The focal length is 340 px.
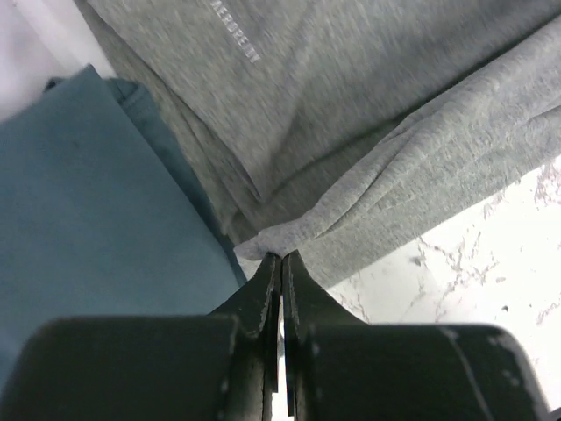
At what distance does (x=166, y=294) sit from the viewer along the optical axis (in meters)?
0.183

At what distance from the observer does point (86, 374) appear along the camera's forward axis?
31mm

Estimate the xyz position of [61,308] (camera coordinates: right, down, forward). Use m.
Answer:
(-0.111, 0.048, 0.168)

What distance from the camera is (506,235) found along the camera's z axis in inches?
10.87

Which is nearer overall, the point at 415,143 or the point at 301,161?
the point at 415,143

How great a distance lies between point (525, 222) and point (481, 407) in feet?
0.994

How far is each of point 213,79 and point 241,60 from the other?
1.9cm

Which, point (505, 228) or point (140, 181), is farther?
point (505, 228)

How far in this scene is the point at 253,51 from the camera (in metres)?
0.195

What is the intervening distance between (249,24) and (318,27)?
0.040 meters

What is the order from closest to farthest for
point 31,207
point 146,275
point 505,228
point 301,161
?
point 31,207 → point 146,275 → point 301,161 → point 505,228

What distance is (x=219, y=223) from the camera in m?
0.224

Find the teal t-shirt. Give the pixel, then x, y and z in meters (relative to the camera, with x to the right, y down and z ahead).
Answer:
(88, 219), at (-0.094, 0.004, 0.163)

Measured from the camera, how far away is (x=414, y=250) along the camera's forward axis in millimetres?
265

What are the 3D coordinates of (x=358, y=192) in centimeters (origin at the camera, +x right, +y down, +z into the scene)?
(3.9, -1.0, 18.2)

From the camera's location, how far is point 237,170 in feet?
0.706

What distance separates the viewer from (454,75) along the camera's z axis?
215 millimetres

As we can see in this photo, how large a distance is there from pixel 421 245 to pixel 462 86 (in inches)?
4.65
